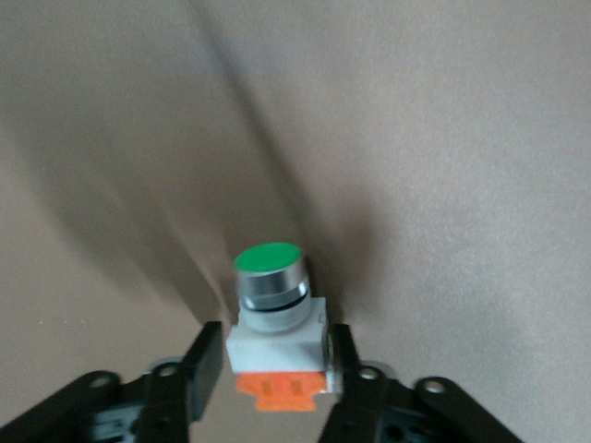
End to end, the orange-block button at x=280, y=391 spans about 0.03 meters.
